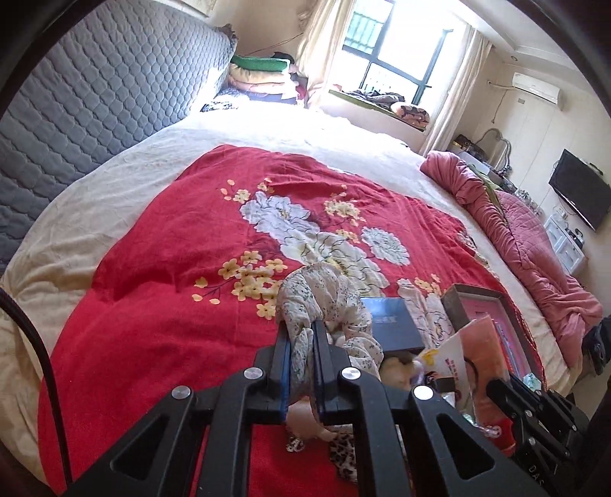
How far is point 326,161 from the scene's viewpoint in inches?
27.61

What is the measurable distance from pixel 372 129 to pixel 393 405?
3148 millimetres

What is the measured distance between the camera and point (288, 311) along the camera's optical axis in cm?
11.3

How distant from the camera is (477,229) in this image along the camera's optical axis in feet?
2.553

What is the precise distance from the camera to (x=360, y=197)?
22.05 inches

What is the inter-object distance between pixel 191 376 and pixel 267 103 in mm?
1643

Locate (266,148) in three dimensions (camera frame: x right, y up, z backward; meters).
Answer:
(-0.114, 0.368, -0.652)

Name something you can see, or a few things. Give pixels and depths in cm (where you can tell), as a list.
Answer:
- white floral fabric ring (325, 301)
- red floral blanket (159, 298): 23.5 cm

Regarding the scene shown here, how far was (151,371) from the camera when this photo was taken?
6.83 inches

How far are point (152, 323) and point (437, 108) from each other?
3.499 meters

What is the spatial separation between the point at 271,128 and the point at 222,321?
874 mm

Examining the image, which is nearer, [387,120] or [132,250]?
[132,250]

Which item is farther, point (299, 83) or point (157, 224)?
point (299, 83)

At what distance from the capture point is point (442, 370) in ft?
0.753

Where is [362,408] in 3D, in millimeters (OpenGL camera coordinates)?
(18, -43, -61)

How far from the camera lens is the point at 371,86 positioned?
2614mm

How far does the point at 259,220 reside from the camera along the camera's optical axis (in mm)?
391
